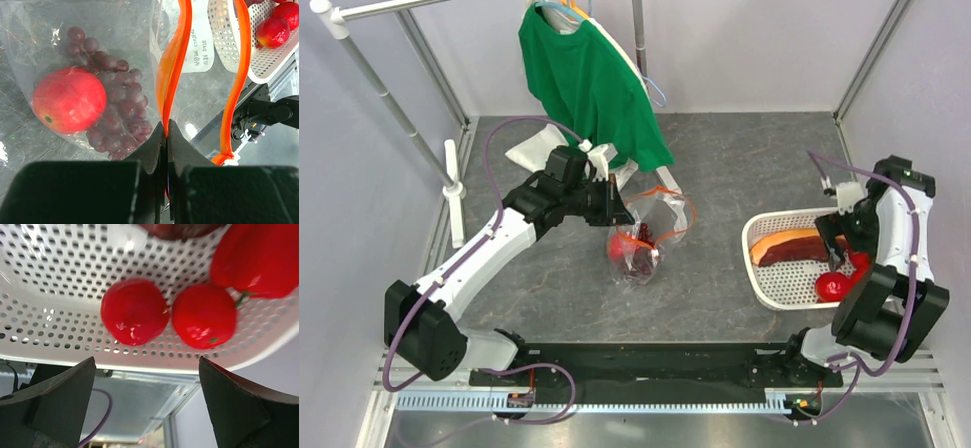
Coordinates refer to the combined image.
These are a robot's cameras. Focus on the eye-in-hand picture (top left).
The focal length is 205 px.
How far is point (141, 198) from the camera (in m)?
0.04
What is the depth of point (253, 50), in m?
0.54
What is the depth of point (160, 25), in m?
0.36
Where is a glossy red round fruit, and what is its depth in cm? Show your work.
Location: (67, 99)
Edge pixels: (45, 124), (94, 76)
Size in the image = √((94 − 45)² + (124 − 76)²) = 69 px
True size ≈ 7.8 cm
Depth = focal length × true size / size in the image = 205 × 7.8 / 69 = 23.2 cm
